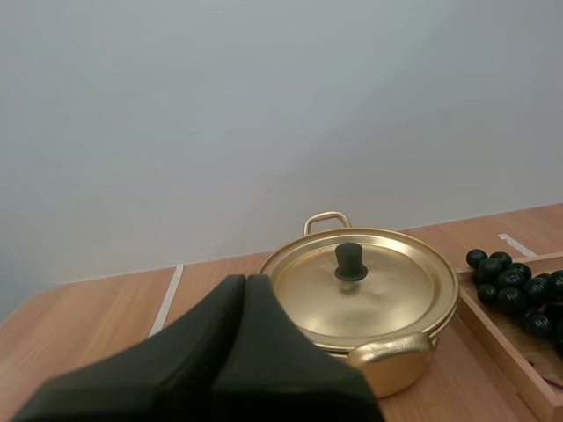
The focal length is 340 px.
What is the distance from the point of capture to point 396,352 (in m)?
0.199

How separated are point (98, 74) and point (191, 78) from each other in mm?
110

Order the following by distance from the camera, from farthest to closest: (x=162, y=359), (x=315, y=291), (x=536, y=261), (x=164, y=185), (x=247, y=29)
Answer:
1. (x=164, y=185)
2. (x=247, y=29)
3. (x=536, y=261)
4. (x=315, y=291)
5. (x=162, y=359)

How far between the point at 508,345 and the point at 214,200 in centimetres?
37.0

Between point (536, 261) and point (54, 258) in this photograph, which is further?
point (54, 258)

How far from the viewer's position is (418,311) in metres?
0.254

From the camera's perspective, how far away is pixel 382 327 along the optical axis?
0.244 m

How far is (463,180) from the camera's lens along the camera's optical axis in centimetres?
49.4

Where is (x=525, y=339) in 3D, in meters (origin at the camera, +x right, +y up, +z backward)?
(0.202, -0.110, -0.287)

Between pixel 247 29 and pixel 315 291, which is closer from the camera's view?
pixel 315 291

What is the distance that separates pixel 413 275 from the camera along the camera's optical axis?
0.293m

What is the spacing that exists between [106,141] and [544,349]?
512 mm

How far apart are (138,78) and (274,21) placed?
0.581 ft

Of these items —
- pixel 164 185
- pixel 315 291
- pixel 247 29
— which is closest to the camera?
pixel 315 291

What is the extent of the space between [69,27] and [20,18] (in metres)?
0.049

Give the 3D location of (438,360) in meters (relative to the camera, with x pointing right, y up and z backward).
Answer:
(0.130, -0.130, -0.292)

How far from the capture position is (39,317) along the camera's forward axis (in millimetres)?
440

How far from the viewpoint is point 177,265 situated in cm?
51.6

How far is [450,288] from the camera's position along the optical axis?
265 millimetres

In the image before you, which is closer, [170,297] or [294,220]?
[170,297]

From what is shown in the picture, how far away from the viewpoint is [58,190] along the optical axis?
0.458 metres

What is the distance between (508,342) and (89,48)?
0.516 meters

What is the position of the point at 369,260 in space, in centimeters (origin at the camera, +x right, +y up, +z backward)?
(7.6, -4.7, -31.6)
